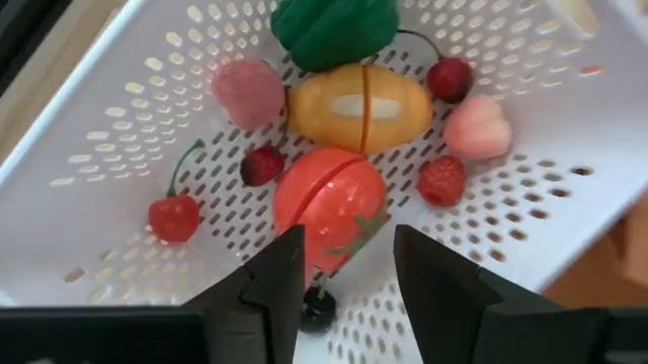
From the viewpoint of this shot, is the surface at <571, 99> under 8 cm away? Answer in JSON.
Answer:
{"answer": false}
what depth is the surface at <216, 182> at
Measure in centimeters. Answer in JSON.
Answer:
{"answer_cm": 18.1}
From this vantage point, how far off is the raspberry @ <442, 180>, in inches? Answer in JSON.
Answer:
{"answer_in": 6.6}
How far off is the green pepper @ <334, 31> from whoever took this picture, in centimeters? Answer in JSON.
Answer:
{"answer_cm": 13.9}
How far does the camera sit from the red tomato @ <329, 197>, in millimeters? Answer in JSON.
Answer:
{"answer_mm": 136}
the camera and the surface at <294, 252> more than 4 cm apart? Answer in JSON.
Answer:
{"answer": true}
